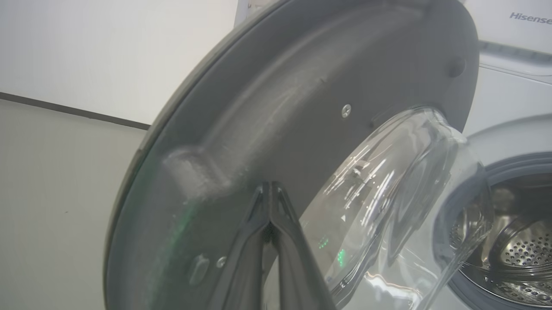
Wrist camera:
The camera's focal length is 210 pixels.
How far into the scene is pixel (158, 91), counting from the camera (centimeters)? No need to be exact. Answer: 89cm.
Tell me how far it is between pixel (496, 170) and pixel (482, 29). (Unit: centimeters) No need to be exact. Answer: 22cm.
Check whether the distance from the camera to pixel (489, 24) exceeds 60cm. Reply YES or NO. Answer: NO.
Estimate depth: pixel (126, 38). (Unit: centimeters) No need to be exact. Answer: 80cm.
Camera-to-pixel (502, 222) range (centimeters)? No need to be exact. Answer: 35cm.
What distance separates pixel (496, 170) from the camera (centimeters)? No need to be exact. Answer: 32cm.
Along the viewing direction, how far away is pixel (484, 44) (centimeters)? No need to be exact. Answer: 31cm.
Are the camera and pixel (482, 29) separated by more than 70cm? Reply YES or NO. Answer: NO.
